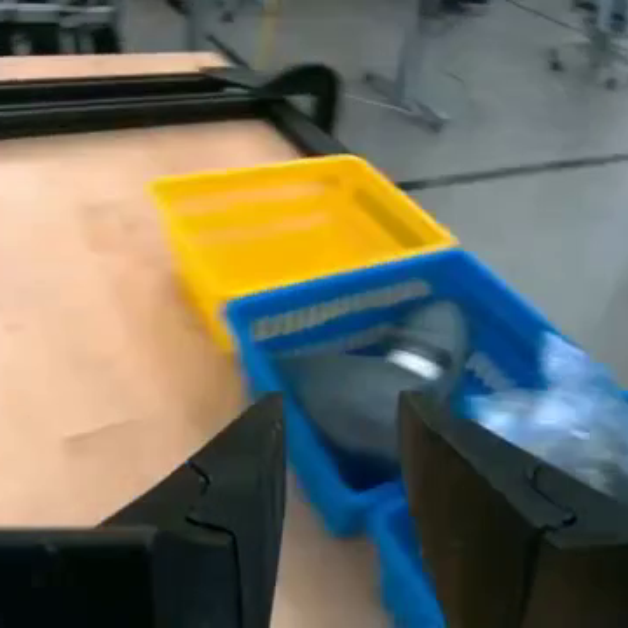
Question: For alignment with the yellow bin at (285, 224), what lateral step should the arm take? (in cm)
Answer: 1.1 cm to the left.

Question: How much more must the gripper move forward for its fingers to be level with the yellow bin at (285, 224)? (in cm)
Answer: 29.4 cm.

